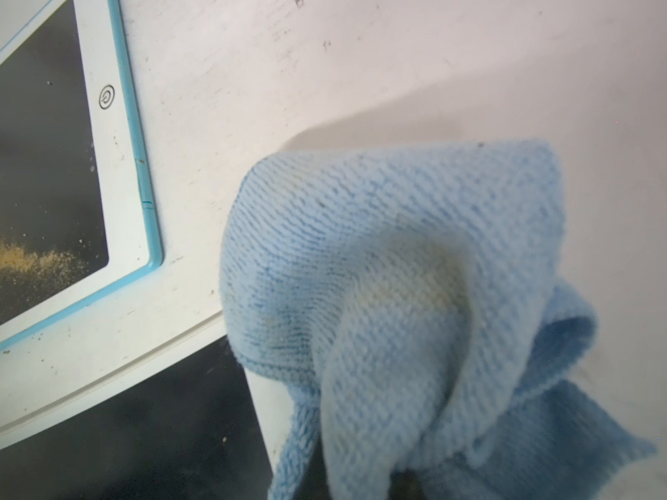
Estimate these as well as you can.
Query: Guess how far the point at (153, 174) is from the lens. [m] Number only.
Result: 0.145
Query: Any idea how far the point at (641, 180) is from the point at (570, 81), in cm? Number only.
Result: 3.4
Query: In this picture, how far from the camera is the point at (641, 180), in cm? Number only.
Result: 7.3
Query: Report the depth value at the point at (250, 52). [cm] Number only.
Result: 12.8
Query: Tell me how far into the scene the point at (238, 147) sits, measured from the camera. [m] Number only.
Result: 0.126
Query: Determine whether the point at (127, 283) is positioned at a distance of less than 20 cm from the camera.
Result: yep
